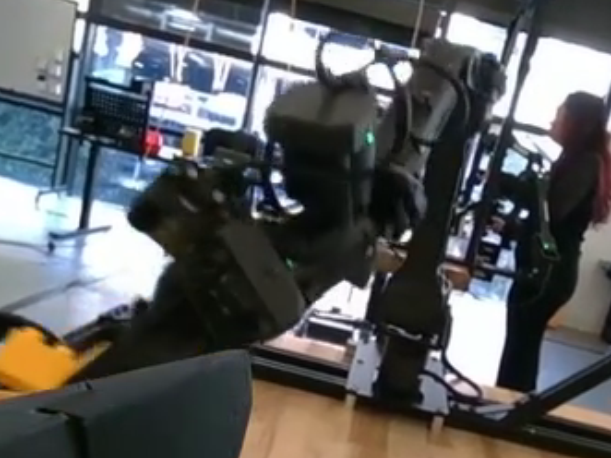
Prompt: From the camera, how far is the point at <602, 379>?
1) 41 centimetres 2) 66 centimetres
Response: 2)

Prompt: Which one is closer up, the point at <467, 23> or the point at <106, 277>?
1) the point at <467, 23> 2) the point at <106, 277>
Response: 2)

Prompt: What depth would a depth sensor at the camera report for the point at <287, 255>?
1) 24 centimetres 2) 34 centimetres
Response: 2)

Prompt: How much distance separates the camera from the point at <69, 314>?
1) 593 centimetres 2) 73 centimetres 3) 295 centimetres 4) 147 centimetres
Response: 3)

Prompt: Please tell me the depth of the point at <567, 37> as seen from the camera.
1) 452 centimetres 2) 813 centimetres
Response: 1)

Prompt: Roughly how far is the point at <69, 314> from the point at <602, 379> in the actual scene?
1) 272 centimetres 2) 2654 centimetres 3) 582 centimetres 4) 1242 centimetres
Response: 1)

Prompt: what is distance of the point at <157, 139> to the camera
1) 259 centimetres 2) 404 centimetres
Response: 2)

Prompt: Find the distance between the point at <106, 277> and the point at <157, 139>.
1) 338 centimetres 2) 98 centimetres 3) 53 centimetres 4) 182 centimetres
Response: 2)

